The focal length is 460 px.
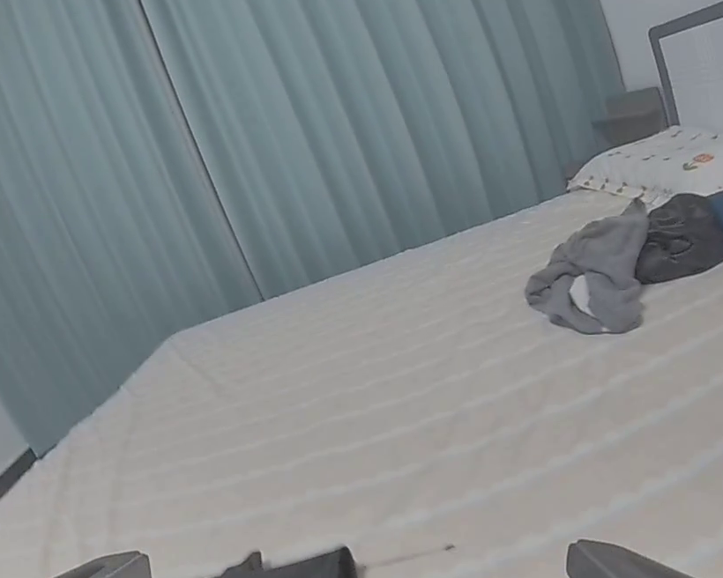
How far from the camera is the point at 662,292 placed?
619mm

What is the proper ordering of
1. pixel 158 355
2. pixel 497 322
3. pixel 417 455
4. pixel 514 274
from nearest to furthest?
pixel 417 455 → pixel 497 322 → pixel 514 274 → pixel 158 355

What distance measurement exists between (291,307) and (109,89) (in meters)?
1.227

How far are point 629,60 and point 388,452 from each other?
70.71 inches

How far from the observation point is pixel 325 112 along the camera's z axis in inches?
66.45

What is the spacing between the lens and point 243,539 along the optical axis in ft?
1.462

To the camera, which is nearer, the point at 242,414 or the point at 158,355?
the point at 242,414

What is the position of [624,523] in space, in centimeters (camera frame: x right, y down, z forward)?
(21.1, 18.2, 30.5)

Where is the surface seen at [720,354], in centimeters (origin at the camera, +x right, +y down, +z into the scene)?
(41.2, 6.7, 44.0)

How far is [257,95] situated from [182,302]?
2.974ft

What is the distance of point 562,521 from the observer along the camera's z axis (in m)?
0.335

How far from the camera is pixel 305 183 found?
1759 mm

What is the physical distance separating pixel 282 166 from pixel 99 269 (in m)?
0.929

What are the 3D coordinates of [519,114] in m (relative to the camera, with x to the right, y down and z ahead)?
(0.618, -0.688, 1.698)

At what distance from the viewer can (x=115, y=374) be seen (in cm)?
197.3

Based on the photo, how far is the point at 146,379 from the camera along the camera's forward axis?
1192 millimetres

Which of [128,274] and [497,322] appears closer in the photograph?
[497,322]

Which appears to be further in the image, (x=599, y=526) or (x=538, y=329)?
(x=538, y=329)

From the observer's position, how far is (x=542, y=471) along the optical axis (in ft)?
1.304

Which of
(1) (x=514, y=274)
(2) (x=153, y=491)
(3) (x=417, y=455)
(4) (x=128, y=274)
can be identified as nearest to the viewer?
(3) (x=417, y=455)

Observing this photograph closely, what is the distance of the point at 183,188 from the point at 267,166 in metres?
0.355

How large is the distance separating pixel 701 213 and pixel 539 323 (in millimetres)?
324

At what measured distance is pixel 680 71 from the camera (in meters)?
1.240
